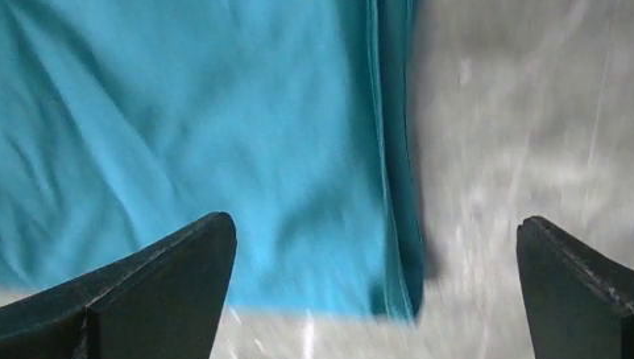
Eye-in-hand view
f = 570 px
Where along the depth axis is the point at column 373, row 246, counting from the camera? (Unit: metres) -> Approximately 0.228 metres
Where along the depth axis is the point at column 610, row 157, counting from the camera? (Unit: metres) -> Approximately 0.181 metres
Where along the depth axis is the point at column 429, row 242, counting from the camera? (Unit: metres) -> Approximately 0.219 metres
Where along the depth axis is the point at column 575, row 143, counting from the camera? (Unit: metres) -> Approximately 0.185 metres
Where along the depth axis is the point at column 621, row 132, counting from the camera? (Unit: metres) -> Approximately 0.177 metres
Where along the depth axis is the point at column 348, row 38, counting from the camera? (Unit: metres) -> Approximately 0.209 metres
